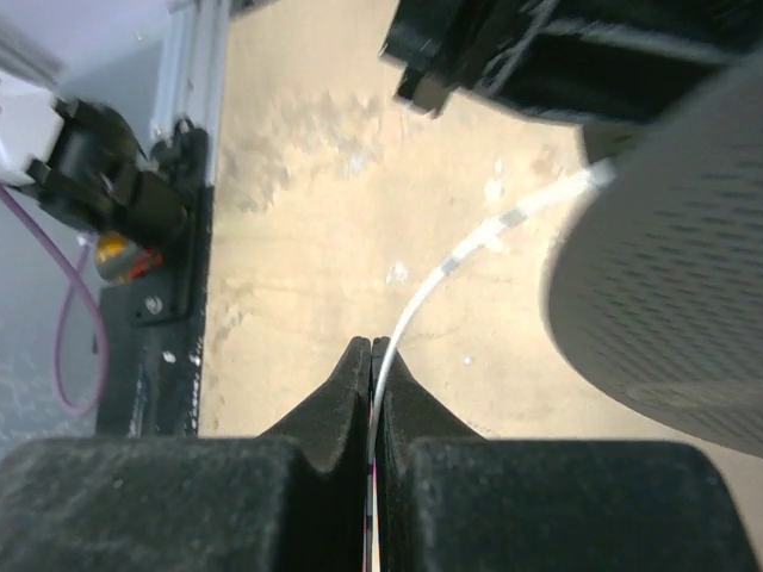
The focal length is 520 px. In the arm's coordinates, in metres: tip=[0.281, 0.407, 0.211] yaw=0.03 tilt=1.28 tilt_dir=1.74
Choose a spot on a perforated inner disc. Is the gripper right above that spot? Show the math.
Perforated inner disc: pixel (713, 280)
Going straight down, the gripper lands at: (503, 421)
Gap right in the picture ≈ 0.079 m
Gap up in the picture ≈ -0.006 m (measured in the arm's xy plane; from this camera angle, the point appears above the landing spot)
Picture right, in the arm's axes = (cos(yaw), sin(yaw)) = (cos(0.03), sin(0.03)) = (1.000, 0.030)
Picture up, in the arm's axes = (-sin(yaw), cos(yaw)) = (-0.030, 1.000)
Move = gap right · picture right + gap up · picture up = 0.079 · (1.000, 0.030) + (-0.006) · (-0.030, 1.000) = (0.079, -0.004) m
Target = tip + move = (0.281, 0.407) + (0.079, -0.004) = (0.360, 0.403) m
Length of the move = √(0.079² + (-0.004)²) = 0.079 m
Lined up (within 0.02 m)? 0.079 ≥ 0.02, so no
